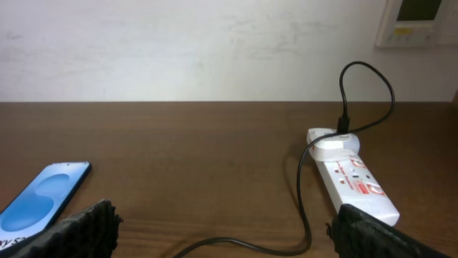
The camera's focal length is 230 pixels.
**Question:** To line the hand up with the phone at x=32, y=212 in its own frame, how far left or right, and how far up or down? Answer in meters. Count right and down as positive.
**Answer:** -0.254, 0.153

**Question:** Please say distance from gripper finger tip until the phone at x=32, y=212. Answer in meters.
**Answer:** 0.333

